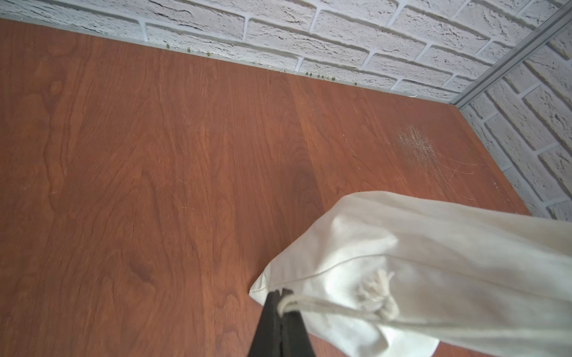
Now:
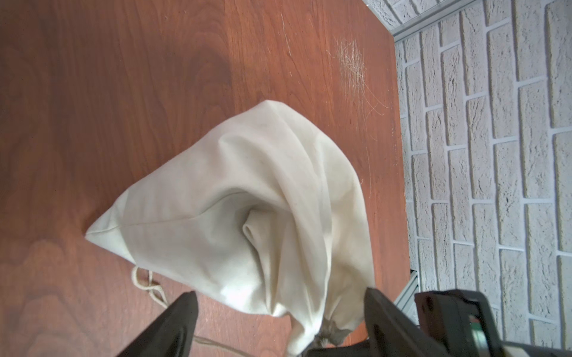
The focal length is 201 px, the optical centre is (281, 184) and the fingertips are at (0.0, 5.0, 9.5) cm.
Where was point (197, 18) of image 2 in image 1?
[294, 157]
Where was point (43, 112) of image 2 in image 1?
[233, 224]
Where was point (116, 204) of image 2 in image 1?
[264, 272]
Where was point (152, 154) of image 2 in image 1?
[278, 241]
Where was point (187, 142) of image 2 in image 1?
[296, 230]
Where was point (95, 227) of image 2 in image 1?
[254, 287]
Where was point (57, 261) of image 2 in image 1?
[236, 309]
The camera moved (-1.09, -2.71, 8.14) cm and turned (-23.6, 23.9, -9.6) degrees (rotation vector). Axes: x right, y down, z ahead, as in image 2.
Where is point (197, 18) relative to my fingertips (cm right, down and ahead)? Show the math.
Same point in image 1: (294, 157)
Lens distortion: small, but non-square pixels can throw off triangulation
Depth ≈ 20.1 cm
Right of the camera ≈ -8.4 cm
Down from the camera ≈ -15.5 cm
Offset = (right, down, depth) − fingertips = (-8.4, -15.5, 20.1) − (0.0, 5.0, 9.5) = (-8.4, -20.5, 10.6) cm
Between the fingers? no
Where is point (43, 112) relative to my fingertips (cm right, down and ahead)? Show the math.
Same point in image 1: (233, 224)
Lens distortion: small
With the camera's turn undone = (233, 224) rotated by (23.6, -23.9, 9.6) degrees = (125, 119)
Shift in x = 125 − 43 = 82 px
Pixels from centre = 125 − 281 = -156 px
Depth = (focal length × move right − pixels from centre × move ahead) ÷ shift = (201 × (-1.09) − (-156) × 8.14) ÷ 82 = (-219.09 − (-1269.84)) ÷ 82 = 1050.75 ÷ 82 = 12.8 cm
Right of the camera ≈ -15.2 cm
Down from the camera ≈ -4.3 cm
Offset = (right, down, depth) − fingertips = (-15.2, -4.3, 12.8) − (0.0, 5.0, 9.5) = (-15.2, -9.3, 3.3) cm
Between the fingers? no
